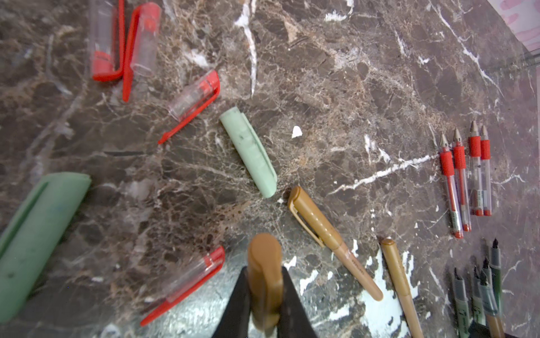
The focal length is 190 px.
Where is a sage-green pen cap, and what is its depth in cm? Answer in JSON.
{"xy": [240, 131], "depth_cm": 11.6}
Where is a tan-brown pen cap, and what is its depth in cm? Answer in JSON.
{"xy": [265, 277], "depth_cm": 6.8}
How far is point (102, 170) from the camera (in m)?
0.096
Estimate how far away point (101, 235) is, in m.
0.095
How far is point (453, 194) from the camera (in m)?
0.248
